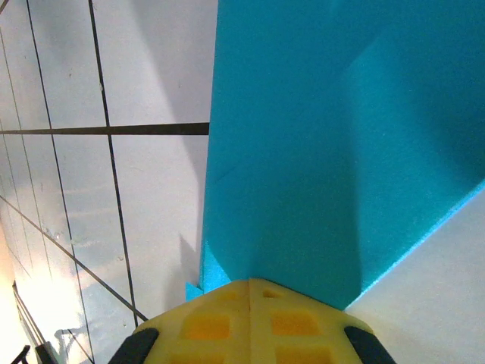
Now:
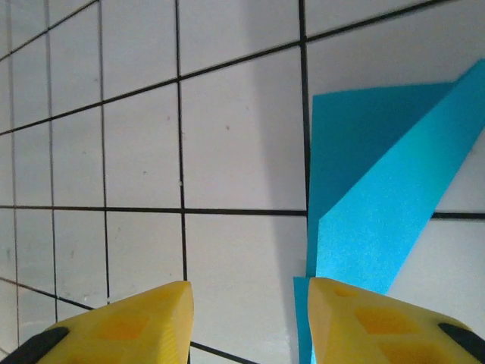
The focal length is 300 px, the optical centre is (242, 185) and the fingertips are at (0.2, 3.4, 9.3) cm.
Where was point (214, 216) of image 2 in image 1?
[133, 137]
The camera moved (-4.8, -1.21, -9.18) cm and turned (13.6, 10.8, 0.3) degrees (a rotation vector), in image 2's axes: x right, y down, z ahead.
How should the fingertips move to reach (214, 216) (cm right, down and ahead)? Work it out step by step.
Match in image 1: (133, 137)
Lens distortion: small
Corrected for the turn = (133, 137) rotated by (-13.6, -10.8, -0.3) degrees = (65, 209)
Parallax in x = 65 - 214 = -149 px
Pixels from centre = 65 - 242 = -177 px
Depth = (focal length * move right - pixels from centre * move ahead) / parallax = (300 * (-4.8) - (-177) * (-9.18)) / (-149) = (-1440 - 1624.86) / (-149) = -3064.86 / (-149) = 20.6 cm
Right of the camera = (x - centre x) * depth / focal length = (214 - 242) * 20.6 / 300 = -1.9 cm
Down from the camera = (y - centre y) * depth / focal length = (216 - 185) * 20.6 / 300 = 2.1 cm
Offset = (right, down, depth) - fingertips = (-1.9, 2.1, 20.6) - (0.2, 3.4, 9.3) = (-2.1, -1.3, 11.3) cm
Would closing now pinch that exact spot? no
